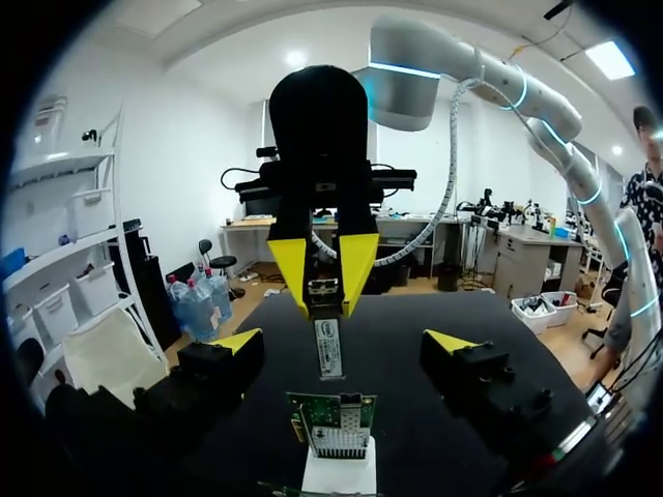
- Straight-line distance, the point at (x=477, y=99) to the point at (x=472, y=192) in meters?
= 1.41
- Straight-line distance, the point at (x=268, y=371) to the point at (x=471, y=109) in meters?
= 3.45
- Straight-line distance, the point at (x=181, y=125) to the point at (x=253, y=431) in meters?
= 2.63
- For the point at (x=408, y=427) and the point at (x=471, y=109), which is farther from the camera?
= point at (x=471, y=109)
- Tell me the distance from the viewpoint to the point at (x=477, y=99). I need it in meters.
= 2.04
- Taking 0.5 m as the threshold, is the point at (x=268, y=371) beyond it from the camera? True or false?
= False
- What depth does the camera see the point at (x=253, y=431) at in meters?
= 0.20
